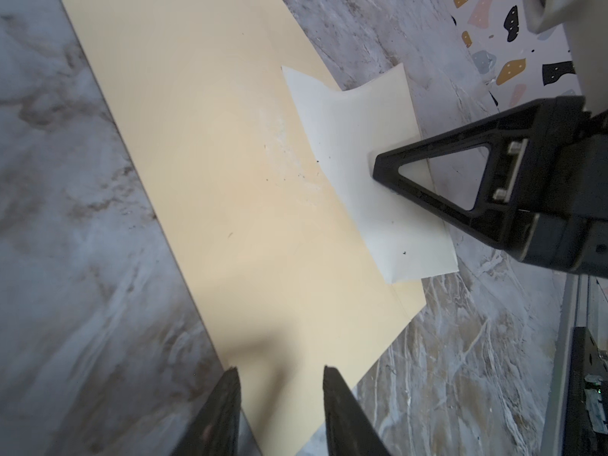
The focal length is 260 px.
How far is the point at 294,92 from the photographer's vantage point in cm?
16.4

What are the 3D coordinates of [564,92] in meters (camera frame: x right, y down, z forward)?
(0.404, -0.198, 0.449)

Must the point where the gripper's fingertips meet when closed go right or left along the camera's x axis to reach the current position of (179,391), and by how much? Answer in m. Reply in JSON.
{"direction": "left", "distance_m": 0.034}

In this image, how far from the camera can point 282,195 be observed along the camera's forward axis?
0.134 m

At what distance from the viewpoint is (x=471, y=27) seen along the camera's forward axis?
0.490 meters

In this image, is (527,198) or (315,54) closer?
(527,198)

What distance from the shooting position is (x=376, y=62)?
243mm

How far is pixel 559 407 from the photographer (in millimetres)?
247

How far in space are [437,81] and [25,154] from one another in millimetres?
370

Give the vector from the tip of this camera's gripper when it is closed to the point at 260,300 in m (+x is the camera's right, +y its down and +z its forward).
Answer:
(-0.010, -0.025, 0.018)

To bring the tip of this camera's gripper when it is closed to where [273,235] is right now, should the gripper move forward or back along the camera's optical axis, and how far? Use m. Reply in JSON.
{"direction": "forward", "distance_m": 0.032}

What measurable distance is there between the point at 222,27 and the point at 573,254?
19.2 cm

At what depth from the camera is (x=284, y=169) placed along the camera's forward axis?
14.0cm

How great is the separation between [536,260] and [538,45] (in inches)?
20.29

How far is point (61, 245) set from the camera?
0.247ft

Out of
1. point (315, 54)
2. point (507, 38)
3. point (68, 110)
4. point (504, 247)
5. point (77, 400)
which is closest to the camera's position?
point (77, 400)

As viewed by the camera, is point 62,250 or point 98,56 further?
point 98,56

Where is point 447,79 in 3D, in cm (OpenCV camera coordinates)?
(17.6, -17.1, 34.2)

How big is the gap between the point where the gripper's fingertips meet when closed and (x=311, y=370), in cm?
2.6

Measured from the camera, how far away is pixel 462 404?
0.172 m

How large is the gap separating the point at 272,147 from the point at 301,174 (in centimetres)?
2.1

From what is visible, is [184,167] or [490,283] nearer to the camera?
[184,167]

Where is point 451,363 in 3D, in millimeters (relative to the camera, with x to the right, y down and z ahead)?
(99, 86, 177)

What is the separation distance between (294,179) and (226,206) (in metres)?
0.044

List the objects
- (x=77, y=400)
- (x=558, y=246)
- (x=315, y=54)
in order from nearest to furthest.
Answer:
(x=77, y=400) → (x=558, y=246) → (x=315, y=54)

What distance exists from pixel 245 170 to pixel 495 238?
12.9 centimetres

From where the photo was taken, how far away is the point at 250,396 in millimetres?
95
